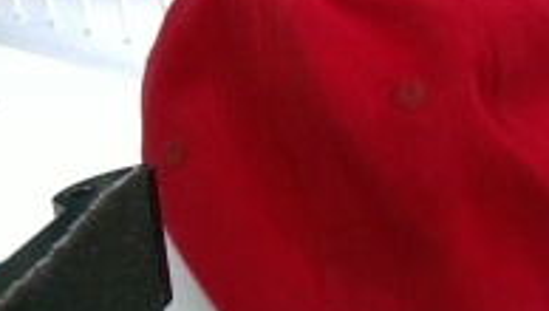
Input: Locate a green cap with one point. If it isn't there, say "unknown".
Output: unknown
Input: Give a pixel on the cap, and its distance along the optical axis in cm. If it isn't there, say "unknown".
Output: (391, 196), 13.7 cm
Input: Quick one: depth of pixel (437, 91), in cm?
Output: 13.7
